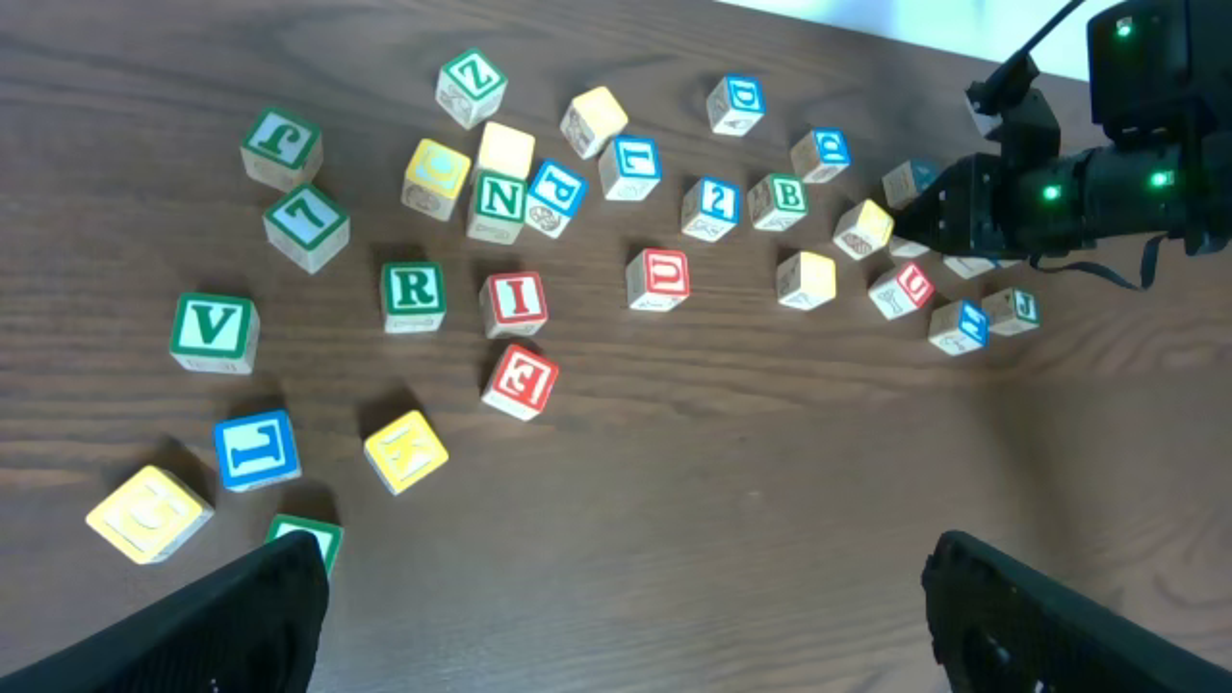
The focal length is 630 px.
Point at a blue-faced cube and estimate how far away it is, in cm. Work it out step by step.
Position in the image: (255, 439)
Edges: (248, 416), (263, 485)
Apparent size = sqrt((263 - 248)^2 + (485 - 416)^2) = 71 px
True size: about 3.3 cm
Depth = focal length * true size / apparent size = 630 * 3.3 / 71 = 29.3 cm
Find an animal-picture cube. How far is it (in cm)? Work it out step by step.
Position in the image: (283, 145)
Edges: (267, 183), (299, 118)
Apparent size = sqrt((299 - 267)^2 + (183 - 118)^2) = 72 px
True size: about 4.0 cm
Depth = focal length * true size / apparent size = 630 * 4.0 / 72 = 35.0 cm
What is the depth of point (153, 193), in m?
0.323
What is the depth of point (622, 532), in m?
0.369
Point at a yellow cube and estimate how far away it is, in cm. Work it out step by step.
Position in the image: (405, 451)
Edges: (375, 471), (434, 431)
Apparent size = sqrt((434 - 375)^2 + (471 - 431)^2) = 71 px
True size: about 3.3 cm
Depth = focal length * true size / apparent size = 630 * 3.3 / 71 = 29.3 cm
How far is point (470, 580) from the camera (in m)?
0.330
